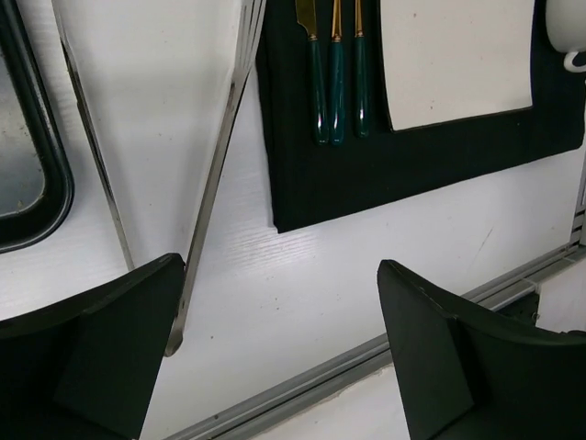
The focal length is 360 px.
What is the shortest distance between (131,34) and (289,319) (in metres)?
0.263

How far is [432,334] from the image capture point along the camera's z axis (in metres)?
0.091

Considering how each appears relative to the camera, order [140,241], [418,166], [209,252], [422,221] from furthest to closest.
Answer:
[422,221]
[418,166]
[209,252]
[140,241]

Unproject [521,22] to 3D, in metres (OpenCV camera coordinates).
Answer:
(0.240, -0.208, 0.377)

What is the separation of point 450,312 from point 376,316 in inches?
13.27

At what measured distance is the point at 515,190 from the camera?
1.568ft

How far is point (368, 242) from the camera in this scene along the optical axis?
14.66 inches

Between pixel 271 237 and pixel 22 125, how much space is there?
0.617ft

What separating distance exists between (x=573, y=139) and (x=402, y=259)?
31.7 centimetres

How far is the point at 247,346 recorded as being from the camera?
33.1 centimetres

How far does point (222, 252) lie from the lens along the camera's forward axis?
29.5 cm

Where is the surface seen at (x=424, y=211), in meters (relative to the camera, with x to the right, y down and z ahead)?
(0.147, -0.009, 0.402)

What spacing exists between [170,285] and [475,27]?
37.9cm

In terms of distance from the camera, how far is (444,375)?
3.29 inches

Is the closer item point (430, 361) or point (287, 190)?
point (430, 361)

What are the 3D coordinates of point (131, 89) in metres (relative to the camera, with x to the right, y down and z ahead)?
(-0.105, -0.085, 0.234)

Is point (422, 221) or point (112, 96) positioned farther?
point (422, 221)

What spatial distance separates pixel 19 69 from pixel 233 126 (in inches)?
5.14

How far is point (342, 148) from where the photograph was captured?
315 mm

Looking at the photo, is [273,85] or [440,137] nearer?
[273,85]

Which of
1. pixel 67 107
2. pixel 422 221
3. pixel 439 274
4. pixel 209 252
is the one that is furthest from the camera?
pixel 439 274

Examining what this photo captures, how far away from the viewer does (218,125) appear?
267 mm

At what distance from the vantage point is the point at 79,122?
0.738ft
